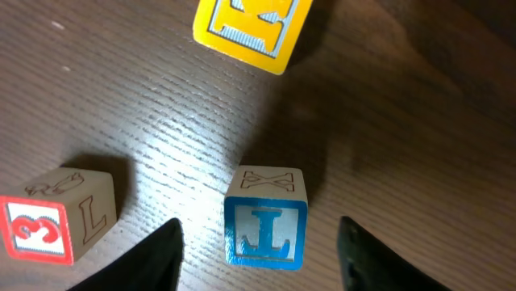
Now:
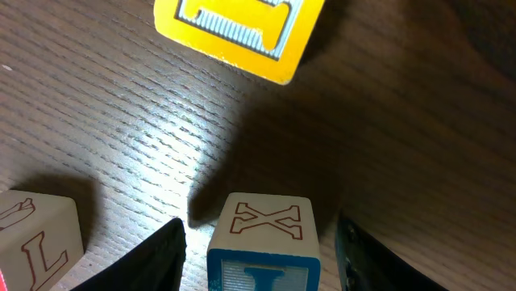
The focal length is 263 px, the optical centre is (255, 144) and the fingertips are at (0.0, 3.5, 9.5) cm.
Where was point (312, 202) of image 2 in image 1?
[302, 171]
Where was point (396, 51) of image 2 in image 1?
[362, 54]
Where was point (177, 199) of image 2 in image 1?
[196, 172]
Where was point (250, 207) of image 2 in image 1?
[255, 173]
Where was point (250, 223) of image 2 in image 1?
[255, 182]
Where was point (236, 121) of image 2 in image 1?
[243, 108]
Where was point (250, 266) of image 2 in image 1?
[255, 209]
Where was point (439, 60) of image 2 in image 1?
[394, 60]
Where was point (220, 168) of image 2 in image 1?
[231, 146]
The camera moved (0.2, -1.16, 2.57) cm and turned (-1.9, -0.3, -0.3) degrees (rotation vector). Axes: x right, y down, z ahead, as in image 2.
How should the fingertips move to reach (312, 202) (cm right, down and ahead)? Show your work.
In image 1: (302, 171)
Lens distortion: small
Without the rotation = (302, 171) rotated by (1.9, 0.3, 0.3) degrees = (303, 162)
Disparity in y = 162 - 202 = -40 px
Pixels from centre = 162 - 144 = 18 px
Depth = (focal length * move down - pixels from centre * move ahead) / disparity = (263 * (-1.16) - 18 * 2.57) / (-40) = (-305.08 - 46.26) / (-40) = -351.34 / (-40) = 8.8 cm
Right of the camera = (x - centre x) * depth / focal length = (312 - 255) * 8.8 / 263 = 1.9 cm
Down from the camera = (y - centre y) * depth / focal length = (202 - 144) * 8.8 / 263 = 1.9 cm
From the fingertips = (right, down, depth) - fingertips = (1.9, 1.9, 8.8) - (0.0, 3.5, 9.5) = (1.9, -1.6, -0.7) cm
Is that point where the fingertips would close? maybe
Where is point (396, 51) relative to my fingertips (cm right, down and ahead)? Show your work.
In image 1: (362, 54)
Lens distortion: small
Without the rotation = (362, 54) rotated by (1.9, 0.3, 0.3) degrees = (365, 45)
Disparity in x = 365 - 396 = -31 px
Pixels from centre = 365 - 255 = 110 px
Depth = (focal length * move right - pixels from centre * move ahead) / disparity = (263 * 0.2 - 110 * 2.57) / (-31) = (52.6 - 282.7) / (-31) = -230.1 / (-31) = 7.4 cm
Right of the camera = (x - centre x) * depth / focal length = (396 - 255) * 7.4 / 263 = 4.0 cm
Down from the camera = (y - centre y) * depth / focal length = (51 - 144) * 7.4 / 263 = -2.6 cm
From the fingertips = (right, down, depth) - fingertips = (4.0, -2.6, 7.4) - (0.0, 3.5, 9.5) = (4.0, -6.1, -2.1) cm
Is that point where the fingertips would close? no
